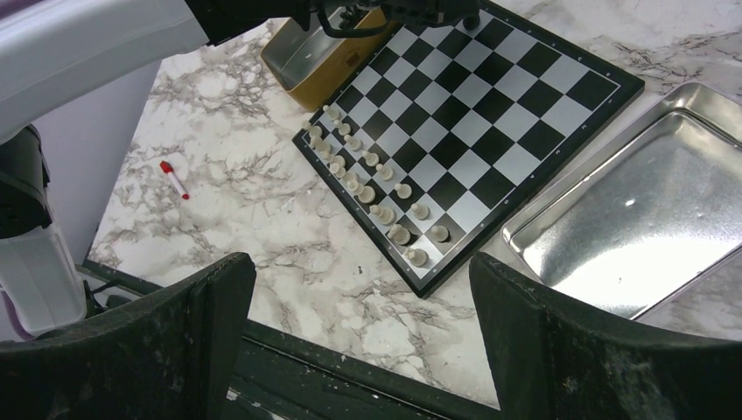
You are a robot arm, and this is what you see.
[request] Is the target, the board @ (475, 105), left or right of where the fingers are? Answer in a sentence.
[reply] With the gripper as reference, the board sits to the right.
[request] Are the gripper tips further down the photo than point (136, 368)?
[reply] No.
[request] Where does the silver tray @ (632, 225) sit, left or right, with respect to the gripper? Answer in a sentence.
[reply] To center on the silver tray @ (632, 225), the arm must translate right.
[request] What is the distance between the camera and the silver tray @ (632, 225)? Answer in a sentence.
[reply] The distance from the camera to the silver tray @ (632, 225) is 12.5 inches.
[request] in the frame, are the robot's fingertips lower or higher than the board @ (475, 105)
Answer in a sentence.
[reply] The robot's fingertips are lower in the frame.
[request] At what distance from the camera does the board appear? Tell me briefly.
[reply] Measured from the camera, the board is 15.8 inches away.
